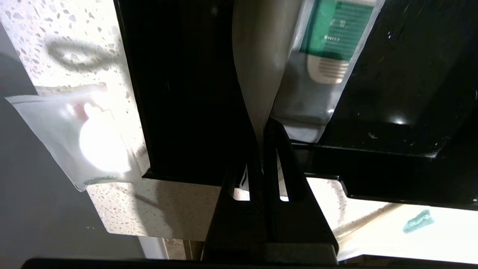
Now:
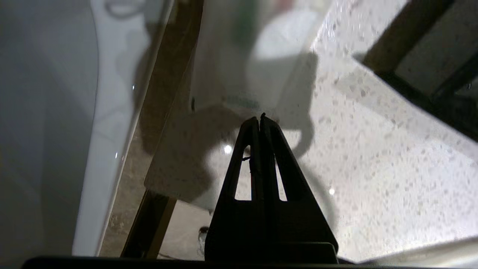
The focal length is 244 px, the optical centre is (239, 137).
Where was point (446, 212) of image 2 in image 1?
[333, 194]
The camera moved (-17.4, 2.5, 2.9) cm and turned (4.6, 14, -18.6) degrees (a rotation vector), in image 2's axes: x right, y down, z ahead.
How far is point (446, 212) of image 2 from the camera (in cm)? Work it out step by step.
In image 1: (333, 194)
Lens distortion: small
Without the rotation = (333, 194) rotated by (-4.6, -14, 18.6) degrees = (247, 228)
Shift in x = 247 - 446 = -199 px
Pixels from centre = 247 - 239 = 8 px
Depth = (focal length * move right - pixels from centre * move ahead) / shift = (244 * (-17.4) - 8 * 2.9) / (-199) = (-4245.6 - 23.2) / (-199) = -4268.8 / (-199) = 21.5 cm
